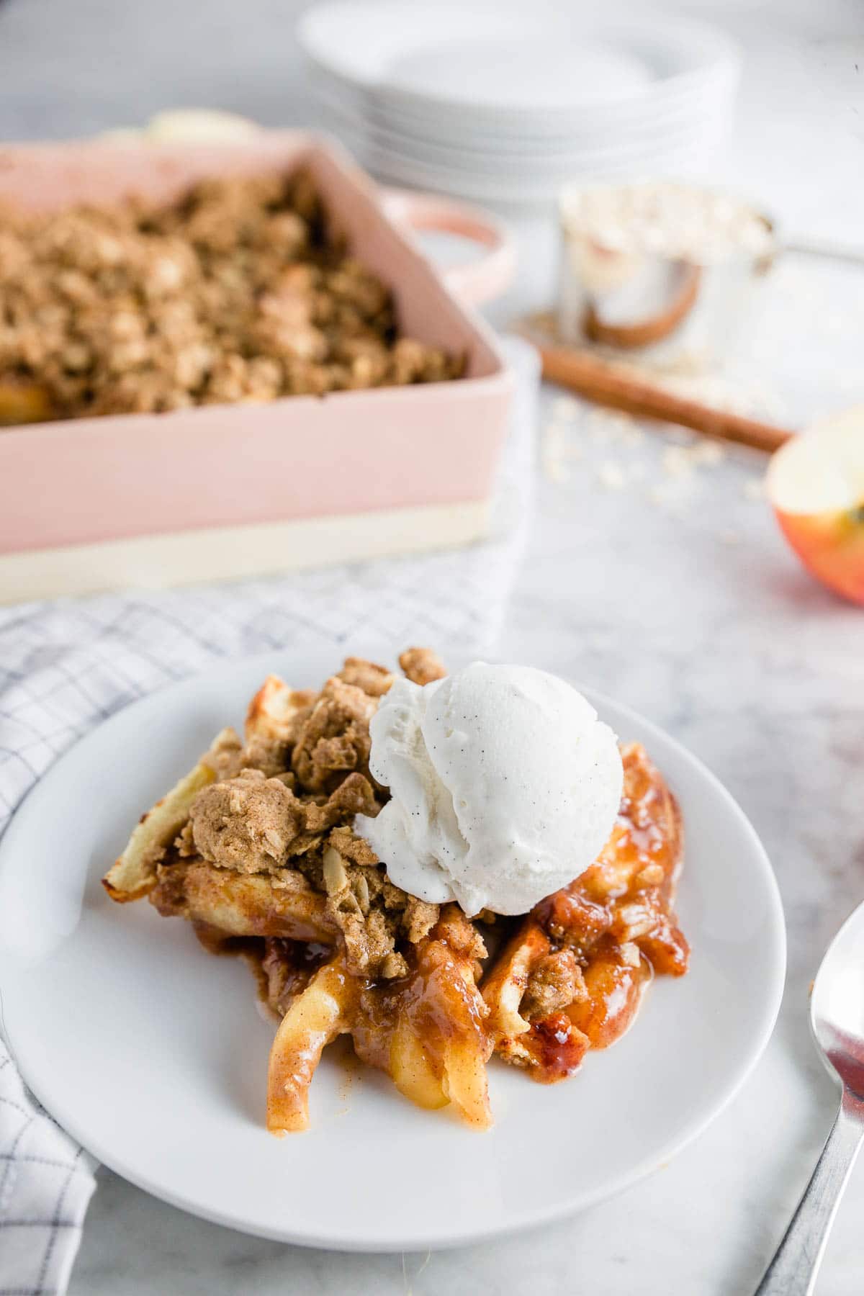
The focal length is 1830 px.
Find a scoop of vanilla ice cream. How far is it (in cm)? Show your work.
Position in the image: (489, 785)
Edge pixels: (358, 827), (617, 749)
Span in the image = sqrt((617 - 358)^2 + (827 - 749)^2) = 270 px
Actual span ≈ 5.4 cm
Distance = focal length * actual span / span in the image = 1830 * 5.4 / 270 = 36.6 cm
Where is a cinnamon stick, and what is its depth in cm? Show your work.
Position in the image: (651, 397)
Edge pixels: (531, 340), (783, 443)
Span in the image = sqrt((783 - 531)^2 + (443 - 340)^2) = 272 px
Actual span ≈ 9.1 cm
Distance = focal length * actual span / span in the image = 1830 * 9.1 / 272 = 61.2 cm
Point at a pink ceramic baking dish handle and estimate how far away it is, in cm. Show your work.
Position in the image: (465, 227)
Edge pixels: (385, 189), (509, 283)
Span in the image = sqrt((509 - 385)^2 + (283 - 189)^2) = 156 px
Actual span ≈ 5.1 cm
Distance = focal length * actual span / span in the image = 1830 * 5.1 / 156 = 59.8 cm
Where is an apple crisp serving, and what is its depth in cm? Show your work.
Position in the image: (380, 933)
Edge pixels: (147, 814), (639, 1001)
Span in the image = sqrt((639 - 147)^2 + (1001 - 814)^2) = 526 px
Actual span ≈ 10.6 cm
Distance = focal length * actual span / span in the image = 1830 * 10.6 / 526 = 36.9 cm
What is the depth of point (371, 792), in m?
0.378
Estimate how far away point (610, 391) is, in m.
0.619
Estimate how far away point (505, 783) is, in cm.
36.5
